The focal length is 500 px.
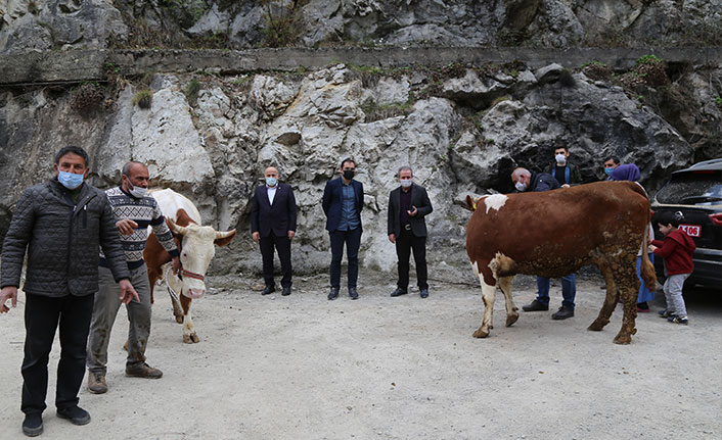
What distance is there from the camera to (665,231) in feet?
20.7

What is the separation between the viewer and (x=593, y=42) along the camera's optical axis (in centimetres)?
1239

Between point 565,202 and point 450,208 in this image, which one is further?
point 450,208

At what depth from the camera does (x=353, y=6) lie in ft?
40.9

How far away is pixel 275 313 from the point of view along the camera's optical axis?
22.3 ft

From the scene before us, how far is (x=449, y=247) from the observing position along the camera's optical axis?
9.38m

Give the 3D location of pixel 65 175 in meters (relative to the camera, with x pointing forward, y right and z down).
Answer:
(3.43, -2.03, -0.31)

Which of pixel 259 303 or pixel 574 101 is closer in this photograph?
pixel 259 303

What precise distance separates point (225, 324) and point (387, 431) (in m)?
3.45

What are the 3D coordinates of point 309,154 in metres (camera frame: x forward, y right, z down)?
(9.91, -1.03, -1.30)

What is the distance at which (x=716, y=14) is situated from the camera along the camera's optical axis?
496 inches

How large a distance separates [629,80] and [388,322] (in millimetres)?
8265

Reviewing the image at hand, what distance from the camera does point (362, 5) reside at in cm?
1248

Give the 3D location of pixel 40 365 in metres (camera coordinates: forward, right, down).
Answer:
(3.40, -2.18, 1.00)

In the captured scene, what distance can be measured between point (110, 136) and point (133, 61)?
71.0 inches

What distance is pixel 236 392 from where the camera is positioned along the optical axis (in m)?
4.12

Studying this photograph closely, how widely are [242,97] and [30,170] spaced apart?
14.6 feet

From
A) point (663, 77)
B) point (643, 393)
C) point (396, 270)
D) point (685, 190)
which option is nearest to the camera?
point (643, 393)

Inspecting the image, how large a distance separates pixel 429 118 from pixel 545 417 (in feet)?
24.6

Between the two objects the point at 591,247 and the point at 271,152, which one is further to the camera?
the point at 271,152

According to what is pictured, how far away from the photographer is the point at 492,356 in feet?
16.5

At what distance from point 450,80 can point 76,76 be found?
7.88 meters

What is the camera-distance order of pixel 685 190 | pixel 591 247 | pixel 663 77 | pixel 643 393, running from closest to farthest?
pixel 643 393
pixel 591 247
pixel 685 190
pixel 663 77
